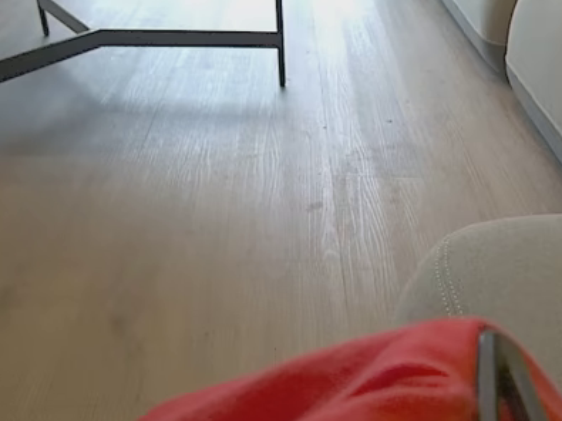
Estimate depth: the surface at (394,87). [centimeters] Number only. 177.9
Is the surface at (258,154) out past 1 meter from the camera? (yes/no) yes
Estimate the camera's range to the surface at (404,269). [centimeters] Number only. 109.8
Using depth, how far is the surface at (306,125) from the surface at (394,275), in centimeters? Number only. 59.4
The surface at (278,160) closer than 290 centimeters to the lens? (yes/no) yes
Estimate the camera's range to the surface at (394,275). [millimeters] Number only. 1085
